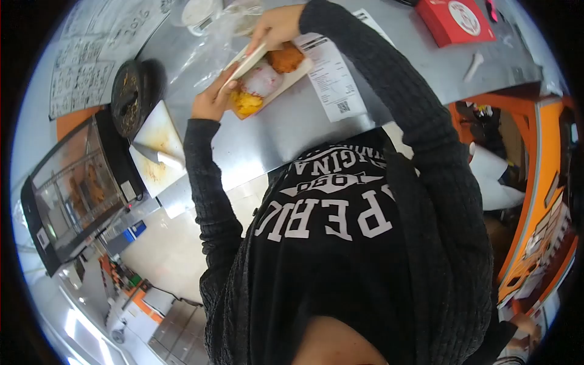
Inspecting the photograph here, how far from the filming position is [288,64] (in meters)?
0.29

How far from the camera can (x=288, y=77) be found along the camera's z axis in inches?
13.13

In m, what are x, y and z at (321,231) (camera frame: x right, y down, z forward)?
(0.022, 0.040, 0.167)

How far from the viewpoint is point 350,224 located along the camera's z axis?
18.1 cm

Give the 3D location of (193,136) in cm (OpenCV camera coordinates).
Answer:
(-15.9, -7.8, 24.7)

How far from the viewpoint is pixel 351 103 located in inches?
13.12

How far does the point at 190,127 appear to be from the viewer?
249 millimetres

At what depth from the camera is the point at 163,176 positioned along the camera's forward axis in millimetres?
534

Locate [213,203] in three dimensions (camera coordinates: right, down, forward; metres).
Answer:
(-0.142, 0.026, 0.293)

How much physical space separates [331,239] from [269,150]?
0.39 metres

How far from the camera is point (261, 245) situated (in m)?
0.19

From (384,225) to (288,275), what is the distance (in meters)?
0.10

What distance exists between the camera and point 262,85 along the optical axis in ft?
1.03

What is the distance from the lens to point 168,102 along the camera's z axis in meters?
0.41

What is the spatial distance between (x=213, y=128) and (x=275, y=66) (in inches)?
6.84
